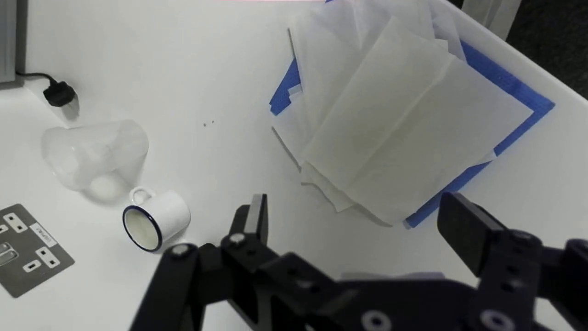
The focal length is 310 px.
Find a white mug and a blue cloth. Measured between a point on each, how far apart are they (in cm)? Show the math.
White mug: pixel (156, 217), depth ≈ 53.2 cm
Blue cloth: pixel (487, 67), depth ≈ 30.7 cm
Gap in the image plane ≈ 45.7 cm
Depth gap = 53.2 − 30.7 = 22.5 cm
Distance = √(gap in the image plane² + depth gap²) = √(45.7² + 22.5²) = 50.9 cm
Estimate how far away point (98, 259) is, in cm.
54.1
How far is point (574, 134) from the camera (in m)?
0.30
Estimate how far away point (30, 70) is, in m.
0.66
